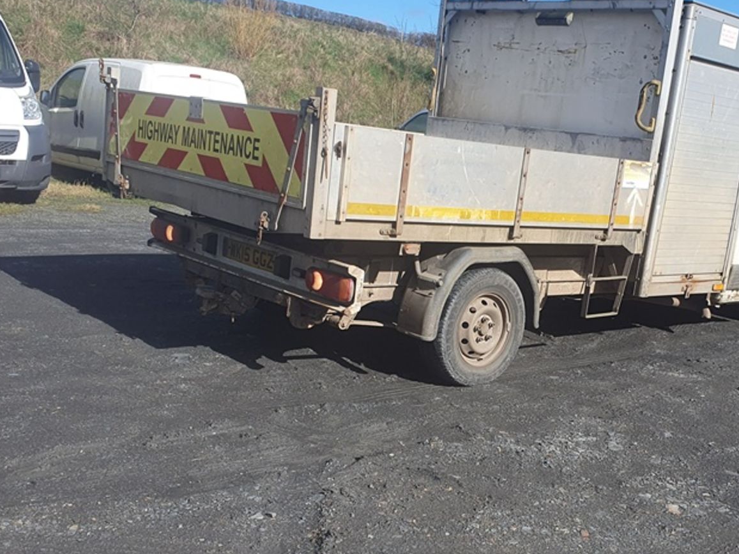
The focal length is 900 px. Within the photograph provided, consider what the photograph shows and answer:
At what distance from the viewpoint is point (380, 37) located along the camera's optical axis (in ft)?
99.4

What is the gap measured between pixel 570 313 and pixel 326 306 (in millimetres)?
4178

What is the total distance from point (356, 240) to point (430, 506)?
1.73 metres

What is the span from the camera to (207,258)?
20.9ft

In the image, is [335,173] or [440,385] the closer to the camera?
[335,173]

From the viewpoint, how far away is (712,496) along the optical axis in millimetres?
4805

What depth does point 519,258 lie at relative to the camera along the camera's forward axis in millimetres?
6138

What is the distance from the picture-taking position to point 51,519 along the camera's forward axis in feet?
12.0

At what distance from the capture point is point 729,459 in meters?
5.40

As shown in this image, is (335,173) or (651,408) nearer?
(335,173)

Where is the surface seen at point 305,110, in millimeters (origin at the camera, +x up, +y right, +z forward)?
(894, -338, 4928)

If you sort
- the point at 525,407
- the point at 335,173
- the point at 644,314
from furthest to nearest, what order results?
1. the point at 644,314
2. the point at 525,407
3. the point at 335,173

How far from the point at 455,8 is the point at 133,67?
23.1 ft

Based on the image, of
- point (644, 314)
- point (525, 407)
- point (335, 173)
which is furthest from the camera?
point (644, 314)

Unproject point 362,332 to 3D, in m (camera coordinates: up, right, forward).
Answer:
(-0.46, -0.05, 7.41)

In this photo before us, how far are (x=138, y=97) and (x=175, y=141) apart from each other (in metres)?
0.67

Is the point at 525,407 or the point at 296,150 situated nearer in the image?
the point at 296,150

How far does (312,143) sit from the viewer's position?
4.93 metres

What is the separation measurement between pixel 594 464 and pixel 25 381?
10.6 feet

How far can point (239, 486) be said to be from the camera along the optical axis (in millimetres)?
4263

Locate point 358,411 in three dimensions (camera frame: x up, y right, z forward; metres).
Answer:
(-0.82, -0.07, 5.51)

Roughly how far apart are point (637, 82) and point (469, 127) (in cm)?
171

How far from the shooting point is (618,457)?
17.2ft
